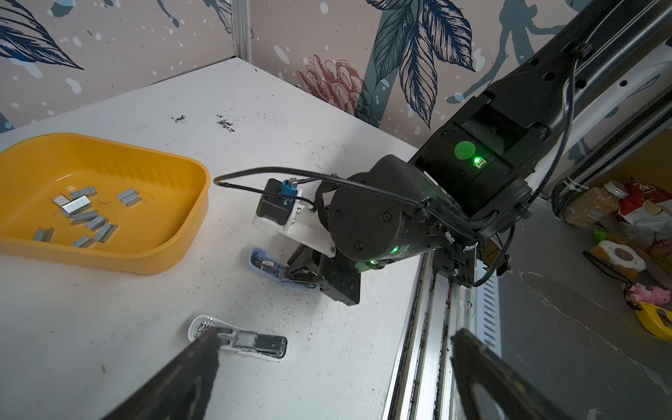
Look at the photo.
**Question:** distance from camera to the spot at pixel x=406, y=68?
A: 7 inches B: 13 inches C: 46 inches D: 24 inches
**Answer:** D

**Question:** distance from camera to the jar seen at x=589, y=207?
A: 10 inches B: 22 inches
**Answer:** B

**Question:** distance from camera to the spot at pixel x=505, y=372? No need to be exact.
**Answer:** 3 inches

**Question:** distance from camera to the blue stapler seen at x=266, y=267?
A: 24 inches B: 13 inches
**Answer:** B

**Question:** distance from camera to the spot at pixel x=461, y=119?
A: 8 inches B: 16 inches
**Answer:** A

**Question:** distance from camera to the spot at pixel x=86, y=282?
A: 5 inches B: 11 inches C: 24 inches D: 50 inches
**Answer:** B

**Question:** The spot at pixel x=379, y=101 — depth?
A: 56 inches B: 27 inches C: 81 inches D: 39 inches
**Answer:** B

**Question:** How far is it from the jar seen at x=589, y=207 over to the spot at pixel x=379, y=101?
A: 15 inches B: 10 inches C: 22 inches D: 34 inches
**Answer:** C

